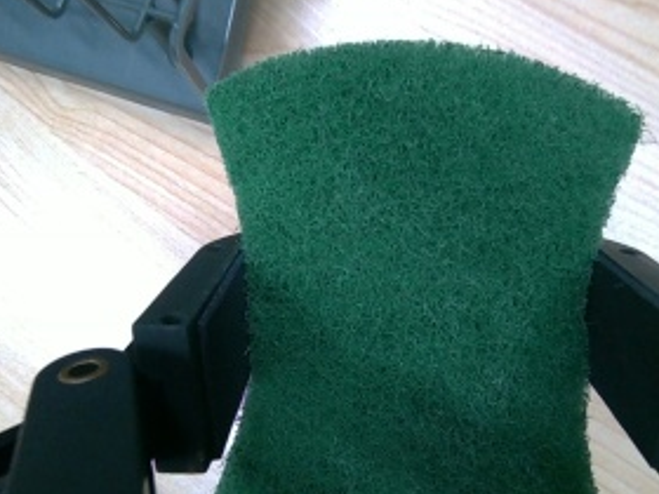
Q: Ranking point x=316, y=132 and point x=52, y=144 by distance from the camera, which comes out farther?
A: Point x=52, y=144
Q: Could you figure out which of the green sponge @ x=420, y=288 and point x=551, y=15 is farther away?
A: Point x=551, y=15
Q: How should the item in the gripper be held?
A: Grip it firmly by its sides, since it is soft and can flex without breaking.
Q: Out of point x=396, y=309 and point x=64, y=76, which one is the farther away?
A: Point x=64, y=76
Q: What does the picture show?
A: A black gripper holds a green scouring pad above a light wood-grain surface, with part of a dark grey rack or tray-like object behind it.
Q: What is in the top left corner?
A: It is part of a dark grey, flat tray-like object with curved bars on it.
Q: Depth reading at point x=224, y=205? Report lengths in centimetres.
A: 20.3 centimetres
